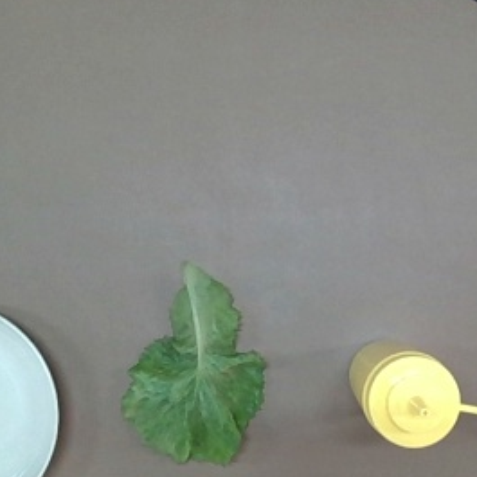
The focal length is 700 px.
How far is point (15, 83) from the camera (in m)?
0.615
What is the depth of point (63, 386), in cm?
61.8
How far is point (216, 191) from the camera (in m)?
0.618
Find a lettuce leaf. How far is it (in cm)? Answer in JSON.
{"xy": [195, 395], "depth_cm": 60.0}
